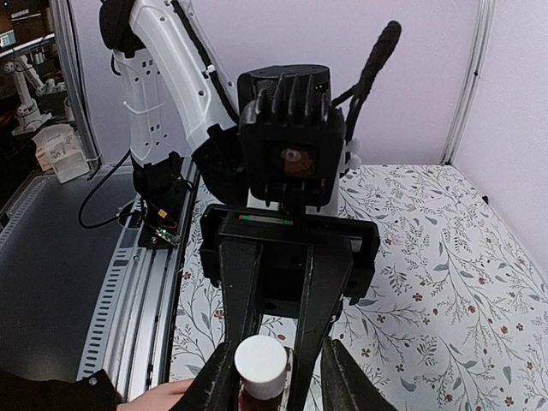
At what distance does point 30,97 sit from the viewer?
0.872m

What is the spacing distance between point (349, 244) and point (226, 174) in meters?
0.149

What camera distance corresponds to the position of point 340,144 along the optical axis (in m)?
0.092

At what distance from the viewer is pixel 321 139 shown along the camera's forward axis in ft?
0.298

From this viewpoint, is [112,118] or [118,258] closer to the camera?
[118,258]

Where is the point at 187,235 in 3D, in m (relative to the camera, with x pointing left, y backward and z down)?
(0.163, -0.529, 0.059)

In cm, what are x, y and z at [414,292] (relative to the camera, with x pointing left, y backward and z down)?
(-22.9, -42.6, 14.5)

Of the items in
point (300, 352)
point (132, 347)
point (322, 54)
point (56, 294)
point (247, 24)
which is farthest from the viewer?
point (322, 54)

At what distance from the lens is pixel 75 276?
0.429 meters

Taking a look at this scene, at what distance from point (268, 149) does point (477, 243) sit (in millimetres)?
597

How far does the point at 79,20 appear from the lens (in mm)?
470

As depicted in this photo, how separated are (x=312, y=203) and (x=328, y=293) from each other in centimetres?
4.1

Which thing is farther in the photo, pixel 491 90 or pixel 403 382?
pixel 491 90

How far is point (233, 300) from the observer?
12.3 centimetres

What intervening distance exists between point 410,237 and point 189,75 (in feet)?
1.565

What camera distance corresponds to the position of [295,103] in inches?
3.47

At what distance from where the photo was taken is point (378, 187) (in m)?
0.648

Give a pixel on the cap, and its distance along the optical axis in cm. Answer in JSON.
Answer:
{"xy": [259, 360], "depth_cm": 7.4}
